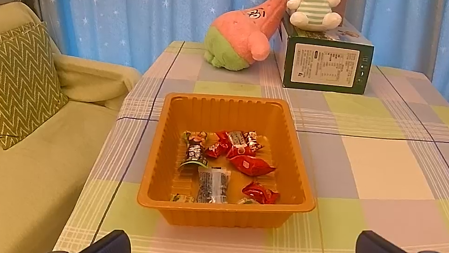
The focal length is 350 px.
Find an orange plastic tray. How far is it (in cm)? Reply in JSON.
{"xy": [184, 111], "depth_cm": 60.8}
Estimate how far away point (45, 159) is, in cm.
102.4
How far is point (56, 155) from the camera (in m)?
1.05
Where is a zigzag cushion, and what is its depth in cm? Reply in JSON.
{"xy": [16, 80], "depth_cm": 104.9}
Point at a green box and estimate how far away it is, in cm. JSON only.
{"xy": [328, 61], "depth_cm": 76.3}
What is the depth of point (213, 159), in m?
0.57
